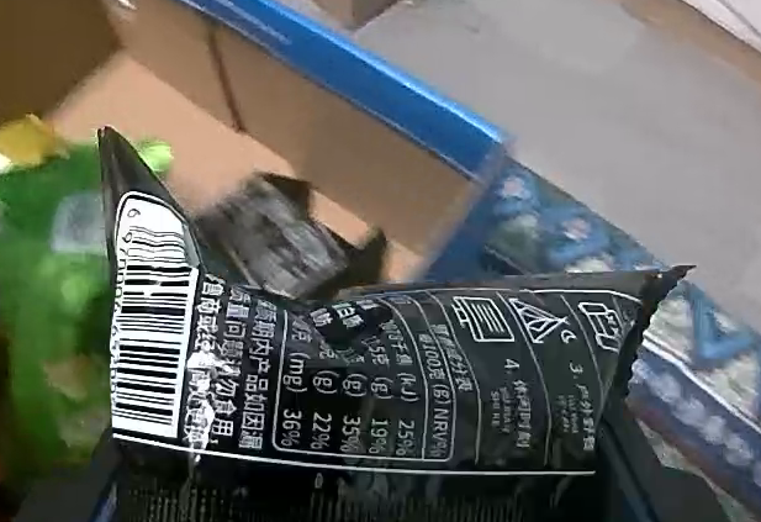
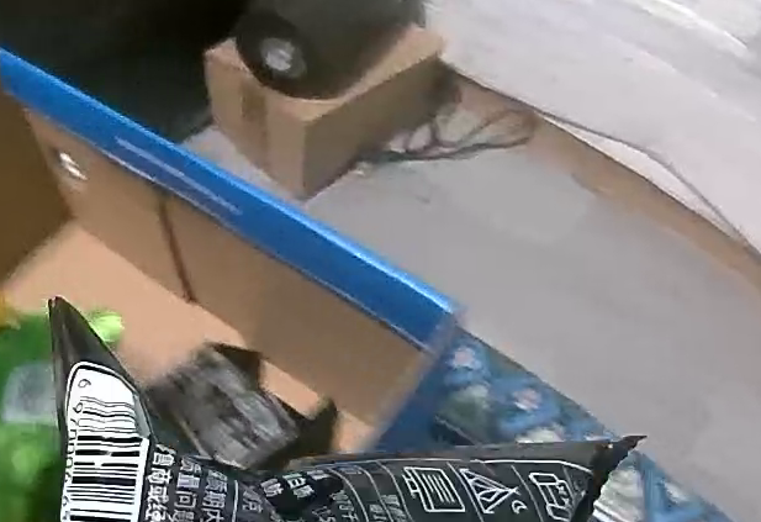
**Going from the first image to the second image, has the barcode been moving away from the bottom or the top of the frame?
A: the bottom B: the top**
B

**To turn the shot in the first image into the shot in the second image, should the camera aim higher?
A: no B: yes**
B

